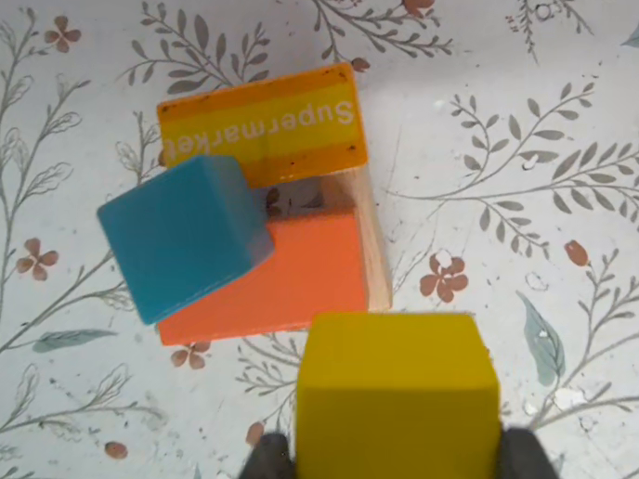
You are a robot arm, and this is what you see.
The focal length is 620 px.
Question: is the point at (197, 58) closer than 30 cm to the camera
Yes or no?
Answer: yes

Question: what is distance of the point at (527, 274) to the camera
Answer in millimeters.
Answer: 222 mm

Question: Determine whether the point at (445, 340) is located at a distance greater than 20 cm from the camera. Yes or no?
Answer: no

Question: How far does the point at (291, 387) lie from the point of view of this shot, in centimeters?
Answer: 24.0 cm

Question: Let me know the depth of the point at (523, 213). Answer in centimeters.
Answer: 21.9 cm

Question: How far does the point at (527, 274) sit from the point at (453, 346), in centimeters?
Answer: 13.0 cm

